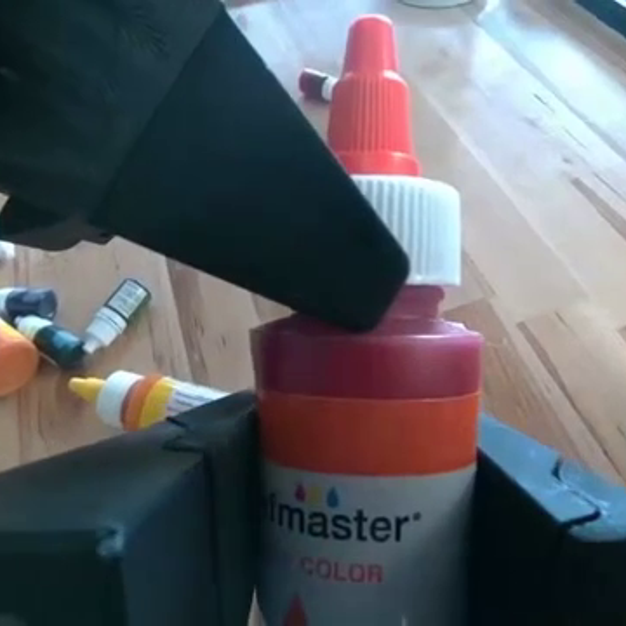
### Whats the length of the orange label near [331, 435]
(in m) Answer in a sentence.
At full length, the orange label near [331, 435] measures close to 0.029 meters.

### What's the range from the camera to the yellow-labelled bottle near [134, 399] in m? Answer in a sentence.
Seen from the camera, the yellow-labelled bottle near [134, 399] lies at a depth of 0.265 meters.

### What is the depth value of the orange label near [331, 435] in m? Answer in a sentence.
The range from the camera to the orange label near [331, 435] is 0.069 meters.

